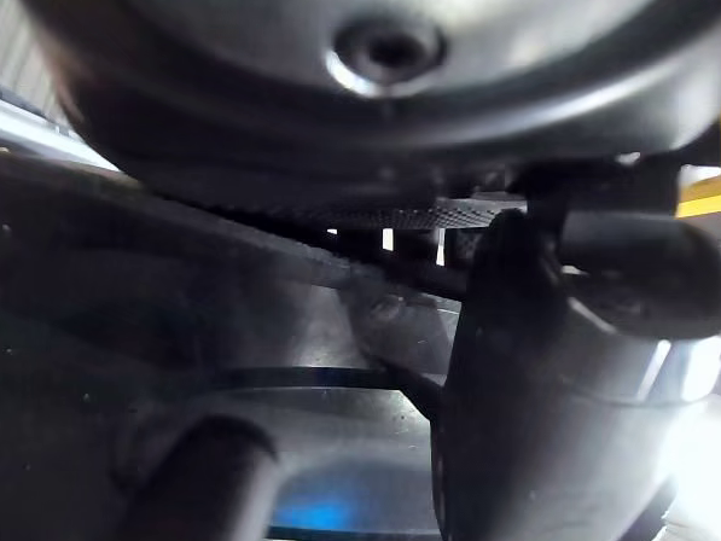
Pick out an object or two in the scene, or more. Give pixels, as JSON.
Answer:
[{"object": "housing", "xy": [201, 352]}]

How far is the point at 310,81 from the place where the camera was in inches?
1.84

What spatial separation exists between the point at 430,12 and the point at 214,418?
11.8 centimetres

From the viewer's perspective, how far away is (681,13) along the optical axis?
0.117 feet

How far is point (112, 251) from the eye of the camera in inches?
3.23

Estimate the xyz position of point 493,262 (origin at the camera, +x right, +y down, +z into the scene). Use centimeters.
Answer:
(2.2, -0.1, 5.8)

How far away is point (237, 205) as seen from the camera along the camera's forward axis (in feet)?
0.221

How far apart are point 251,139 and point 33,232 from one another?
0.052 metres

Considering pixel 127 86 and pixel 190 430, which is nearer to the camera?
pixel 127 86

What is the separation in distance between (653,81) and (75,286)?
113mm

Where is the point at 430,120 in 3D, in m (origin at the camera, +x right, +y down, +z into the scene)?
(0.009, -0.019, 0.048)

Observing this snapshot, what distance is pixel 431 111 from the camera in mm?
46

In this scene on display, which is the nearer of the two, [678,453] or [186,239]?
[678,453]

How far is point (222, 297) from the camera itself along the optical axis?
10.4 cm

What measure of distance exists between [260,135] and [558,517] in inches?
2.85

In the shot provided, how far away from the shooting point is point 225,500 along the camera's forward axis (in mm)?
76

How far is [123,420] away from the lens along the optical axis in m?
0.118

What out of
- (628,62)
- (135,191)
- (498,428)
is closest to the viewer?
(628,62)
